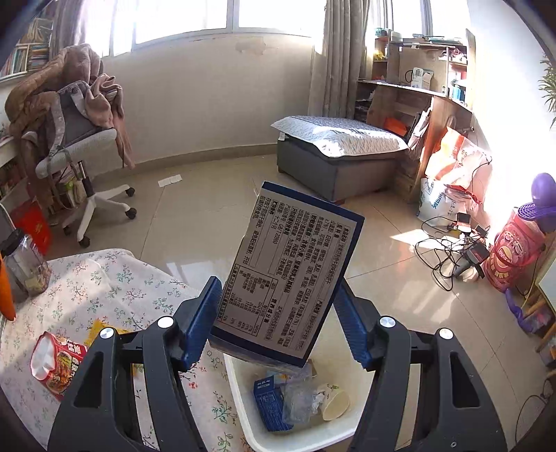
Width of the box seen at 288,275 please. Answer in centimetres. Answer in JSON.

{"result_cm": 5.4}

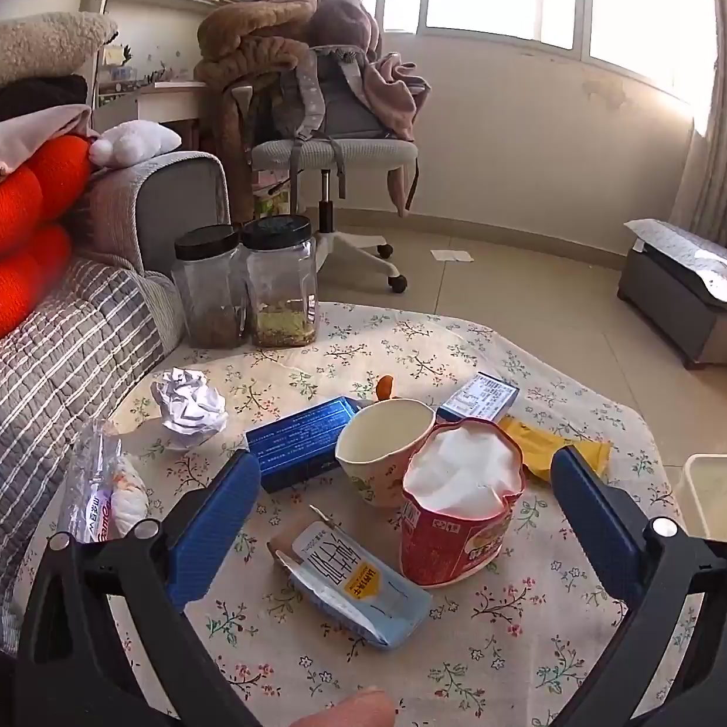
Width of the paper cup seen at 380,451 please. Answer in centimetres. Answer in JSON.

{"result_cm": 5.4}

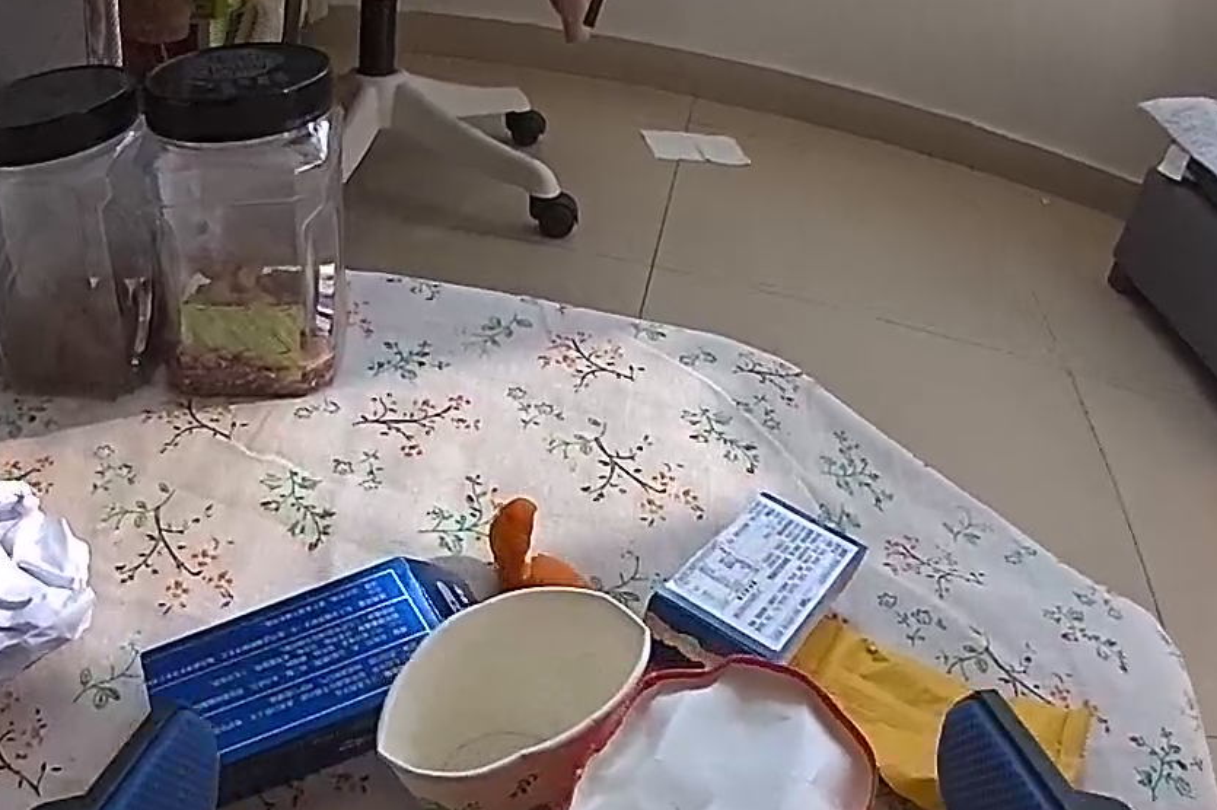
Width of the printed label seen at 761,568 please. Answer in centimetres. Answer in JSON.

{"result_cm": 5.2}

